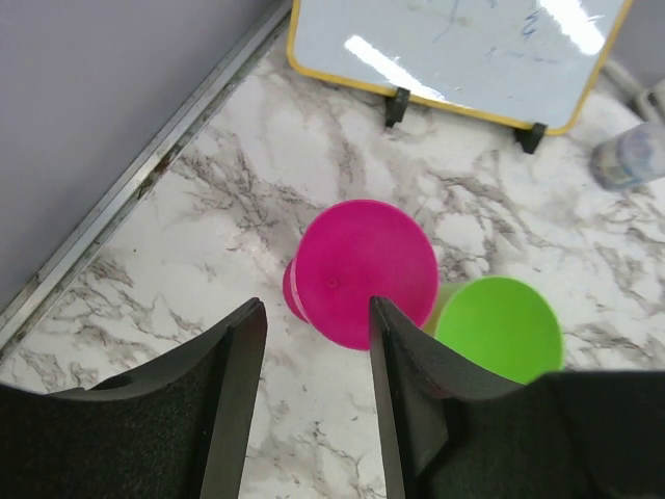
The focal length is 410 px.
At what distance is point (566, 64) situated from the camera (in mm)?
388

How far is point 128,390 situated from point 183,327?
0.310 meters

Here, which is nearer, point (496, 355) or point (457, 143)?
point (496, 355)

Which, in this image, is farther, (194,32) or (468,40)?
(468,40)

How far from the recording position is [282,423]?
0.364 m

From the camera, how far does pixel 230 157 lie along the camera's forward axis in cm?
38.1

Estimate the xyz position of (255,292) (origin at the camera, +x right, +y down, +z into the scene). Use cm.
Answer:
(-7.4, 3.4, 37.2)

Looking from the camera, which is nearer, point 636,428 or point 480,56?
point 636,428

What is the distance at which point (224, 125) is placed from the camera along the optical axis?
0.384 meters

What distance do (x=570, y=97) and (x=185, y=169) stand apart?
0.382 meters

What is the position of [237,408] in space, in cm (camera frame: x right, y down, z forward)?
(-2.5, 3.9, 10.4)

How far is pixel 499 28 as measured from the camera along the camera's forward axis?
14.55 inches

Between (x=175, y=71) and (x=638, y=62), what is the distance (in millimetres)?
507

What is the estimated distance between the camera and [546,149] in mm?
444

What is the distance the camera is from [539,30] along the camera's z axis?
373 millimetres

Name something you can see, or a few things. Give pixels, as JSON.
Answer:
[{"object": "pink glass", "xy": [358, 265]}]

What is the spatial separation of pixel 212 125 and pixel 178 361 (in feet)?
1.113

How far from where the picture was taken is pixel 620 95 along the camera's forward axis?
476mm
